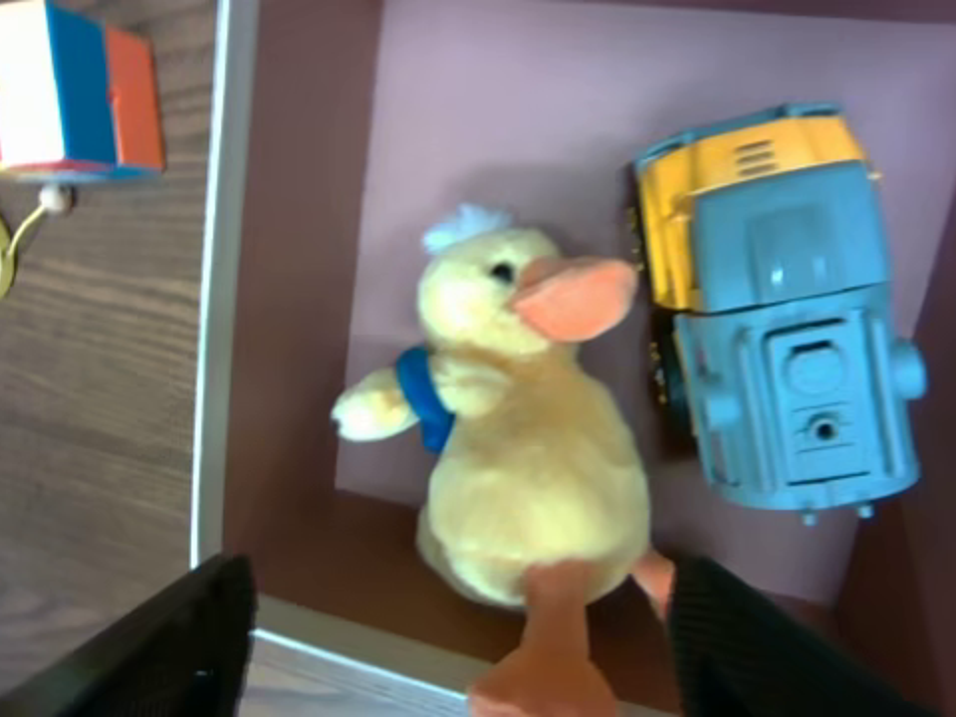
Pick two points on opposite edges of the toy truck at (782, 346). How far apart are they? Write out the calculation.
Real size ≈ 9.9 cm
Edge pixels: (728, 121), (822, 508)
Size in the image = sqrt((822 - 728)^2 + (508 - 121)^2) = 398 px
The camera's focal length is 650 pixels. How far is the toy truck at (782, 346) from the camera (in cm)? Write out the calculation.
Distance = focal length * real size / size in the image = 650 * 9.9 / 398 = 16.2 cm
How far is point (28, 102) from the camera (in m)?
0.211
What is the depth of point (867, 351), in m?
0.144
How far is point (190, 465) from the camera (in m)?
0.279
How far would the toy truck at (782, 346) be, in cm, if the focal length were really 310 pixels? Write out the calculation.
Distance = focal length * real size / size in the image = 310 * 9.9 / 398 = 7.7 cm
